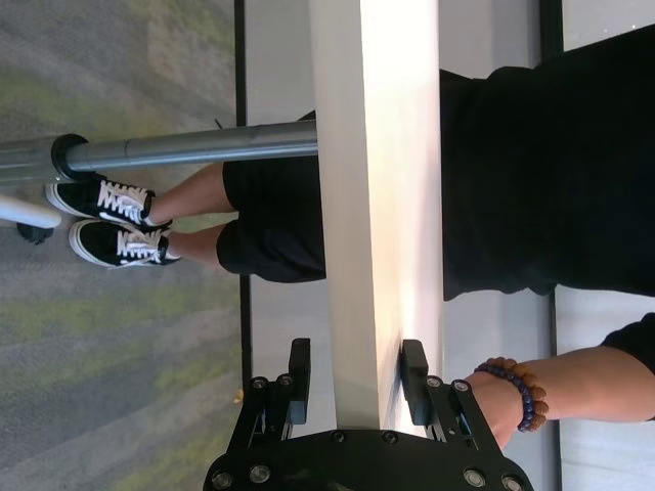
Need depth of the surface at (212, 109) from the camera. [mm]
Maybe 1376 millimetres.

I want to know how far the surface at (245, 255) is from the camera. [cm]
Approximately 78.5 centimetres.

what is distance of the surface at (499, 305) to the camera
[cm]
The surface at (499, 305) sits about 114.1 centimetres away.

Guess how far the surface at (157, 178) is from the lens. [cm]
It's roughly 113.5 centimetres from the lens.

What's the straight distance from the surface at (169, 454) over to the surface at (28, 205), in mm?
Straight line: 789 millimetres.

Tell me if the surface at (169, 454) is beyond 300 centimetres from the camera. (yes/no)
No

